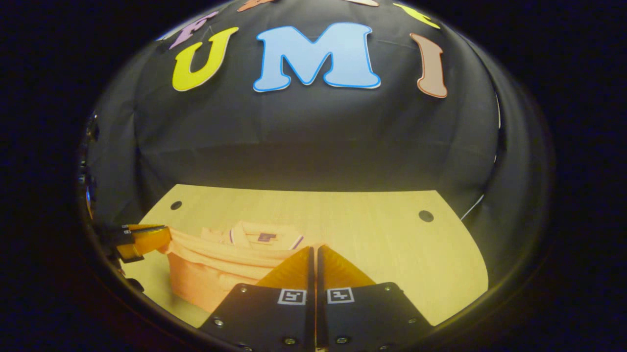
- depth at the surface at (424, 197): 44.8 cm.
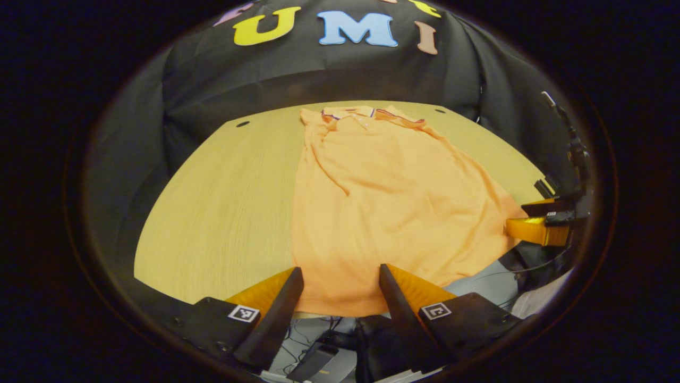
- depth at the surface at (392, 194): 22.4 cm.
